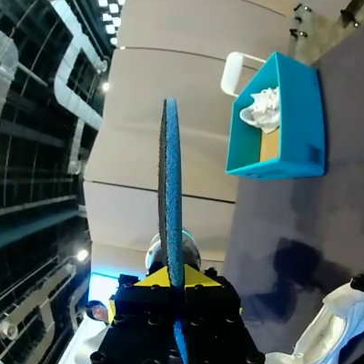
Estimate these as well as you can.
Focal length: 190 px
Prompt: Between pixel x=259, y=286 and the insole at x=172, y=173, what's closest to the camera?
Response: the insole at x=172, y=173

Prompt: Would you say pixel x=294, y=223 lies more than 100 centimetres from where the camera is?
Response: no

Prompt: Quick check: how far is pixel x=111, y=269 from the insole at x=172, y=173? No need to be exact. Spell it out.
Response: two hundred twenty-one centimetres

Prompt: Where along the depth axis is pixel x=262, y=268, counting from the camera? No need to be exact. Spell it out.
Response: fifty-five centimetres

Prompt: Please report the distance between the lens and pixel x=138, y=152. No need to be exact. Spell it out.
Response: one hundred seventy-five centimetres

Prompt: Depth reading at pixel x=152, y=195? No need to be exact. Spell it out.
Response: one hundred sixty-six centimetres

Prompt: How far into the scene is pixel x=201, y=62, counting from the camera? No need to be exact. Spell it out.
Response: one hundred sixty-four centimetres

